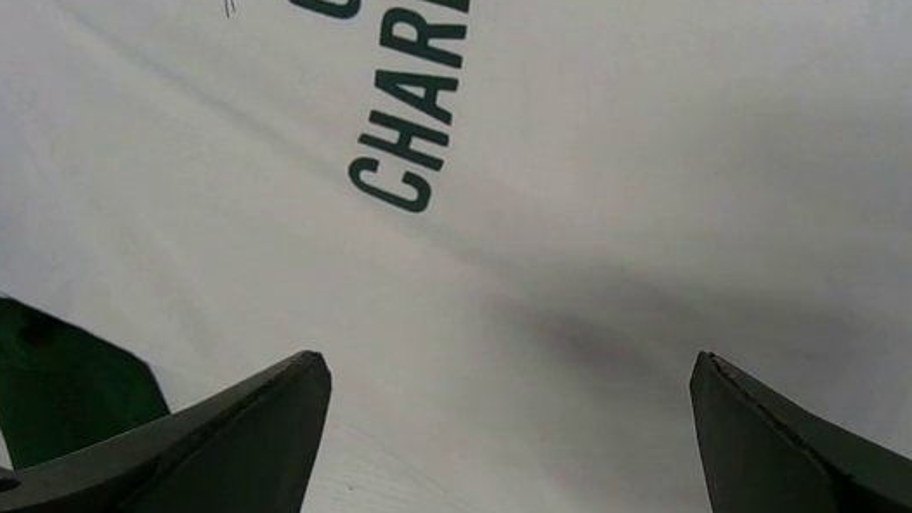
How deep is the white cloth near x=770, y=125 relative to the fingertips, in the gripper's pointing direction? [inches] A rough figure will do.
about 3 inches

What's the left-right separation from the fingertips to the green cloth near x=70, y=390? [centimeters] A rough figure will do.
left by 22 centimeters

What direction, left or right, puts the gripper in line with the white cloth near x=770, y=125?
right

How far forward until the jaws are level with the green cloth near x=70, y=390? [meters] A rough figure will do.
about 0.09 meters

